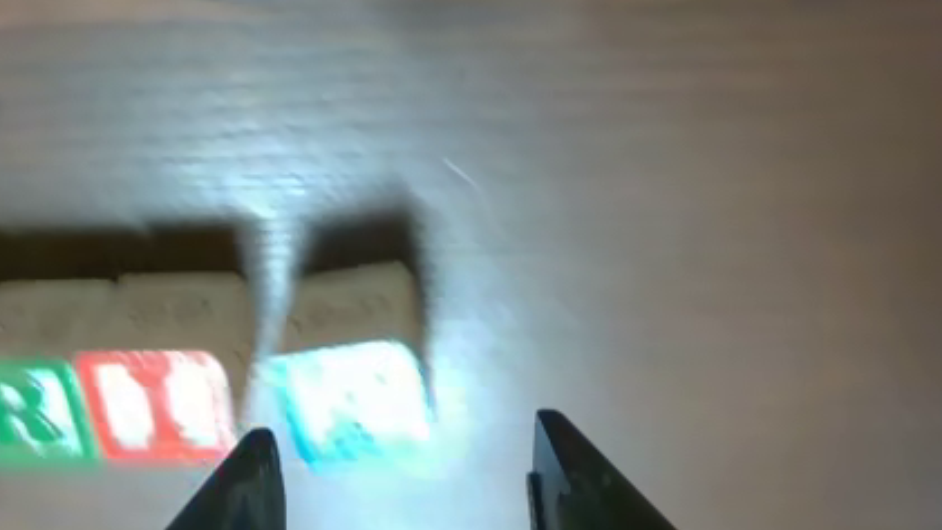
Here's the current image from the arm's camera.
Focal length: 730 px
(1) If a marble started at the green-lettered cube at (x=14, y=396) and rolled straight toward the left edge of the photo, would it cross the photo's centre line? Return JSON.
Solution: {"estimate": "no"}
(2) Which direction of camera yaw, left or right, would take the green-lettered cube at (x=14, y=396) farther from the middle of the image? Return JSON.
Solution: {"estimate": "right"}
